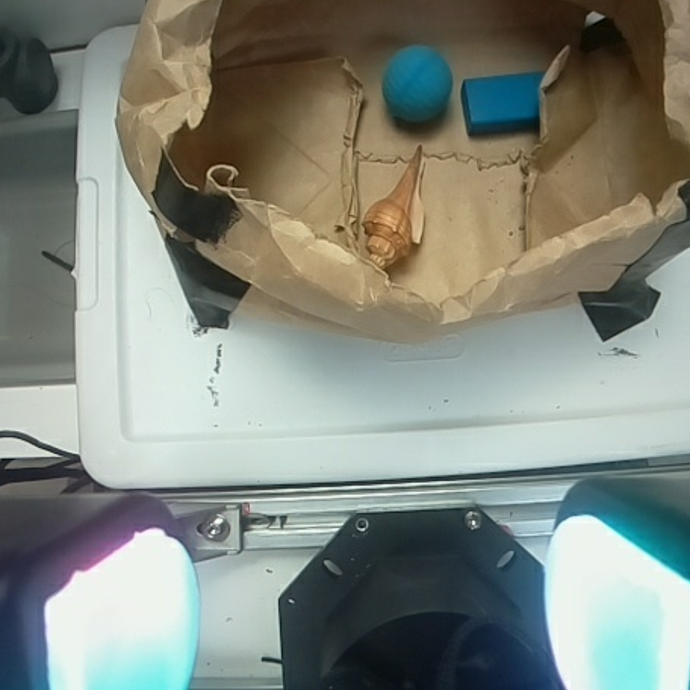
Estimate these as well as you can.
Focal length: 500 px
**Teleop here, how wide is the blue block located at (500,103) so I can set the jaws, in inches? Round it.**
2 inches

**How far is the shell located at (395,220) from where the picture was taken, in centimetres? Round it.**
27 centimetres

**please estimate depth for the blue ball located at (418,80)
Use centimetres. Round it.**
28 centimetres

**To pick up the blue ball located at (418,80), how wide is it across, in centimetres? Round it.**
4 centimetres

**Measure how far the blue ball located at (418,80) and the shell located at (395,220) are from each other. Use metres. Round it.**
0.09 metres

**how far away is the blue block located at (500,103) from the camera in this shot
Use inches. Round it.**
11 inches

